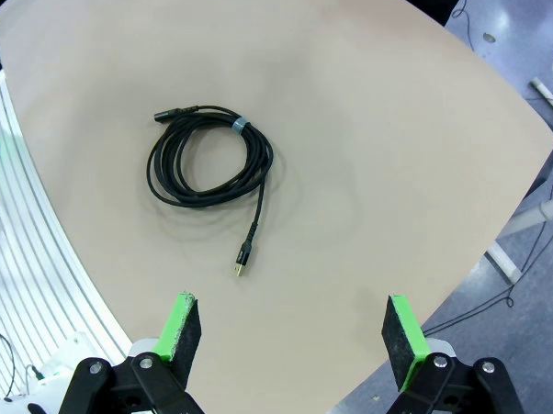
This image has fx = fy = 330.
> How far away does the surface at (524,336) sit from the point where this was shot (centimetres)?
105.9 cm
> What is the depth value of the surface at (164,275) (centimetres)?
35.0 cm
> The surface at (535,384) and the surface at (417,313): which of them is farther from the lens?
the surface at (535,384)
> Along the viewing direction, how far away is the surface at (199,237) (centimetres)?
35.8 cm
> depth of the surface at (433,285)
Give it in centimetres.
32.4 cm
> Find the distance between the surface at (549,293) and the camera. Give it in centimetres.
108.5 cm
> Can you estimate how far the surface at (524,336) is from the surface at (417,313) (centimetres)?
125.1 cm
